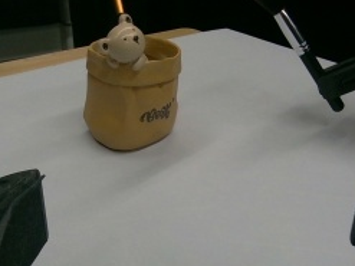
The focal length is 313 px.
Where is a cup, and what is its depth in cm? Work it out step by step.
Location: (131, 102)
Edges: (129, 149), (135, 26)
Size in pixels = sqrt((135 - 129)**2 + (149 - 26)**2) = 123 px
Actual size ~ 9.7 cm
Distance from the camera = focal length * actual size / size in pixels = 313 * 9.7 / 123 = 24.7 cm
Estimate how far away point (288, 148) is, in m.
0.30
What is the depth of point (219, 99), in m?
0.38
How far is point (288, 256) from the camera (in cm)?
19.9
